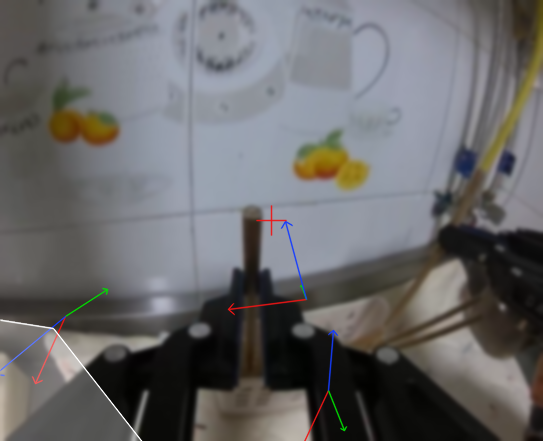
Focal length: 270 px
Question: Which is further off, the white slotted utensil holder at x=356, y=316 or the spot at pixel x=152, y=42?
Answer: I think the white slotted utensil holder at x=356, y=316.

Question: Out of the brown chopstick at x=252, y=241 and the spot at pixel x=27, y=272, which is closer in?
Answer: Should be the brown chopstick at x=252, y=241.

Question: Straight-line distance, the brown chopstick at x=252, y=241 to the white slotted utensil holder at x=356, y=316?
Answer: Roughly 0.241 metres in a straight line.

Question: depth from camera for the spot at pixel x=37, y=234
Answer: Depth: 0.203 metres.

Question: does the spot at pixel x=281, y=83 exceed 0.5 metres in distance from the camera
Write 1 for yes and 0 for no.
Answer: 0

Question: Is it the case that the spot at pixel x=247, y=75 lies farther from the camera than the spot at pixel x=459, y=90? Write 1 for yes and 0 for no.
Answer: 0

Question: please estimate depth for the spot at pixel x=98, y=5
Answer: Approximately 0.125 metres.

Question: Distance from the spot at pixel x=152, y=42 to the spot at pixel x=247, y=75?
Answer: approx 0.082 metres

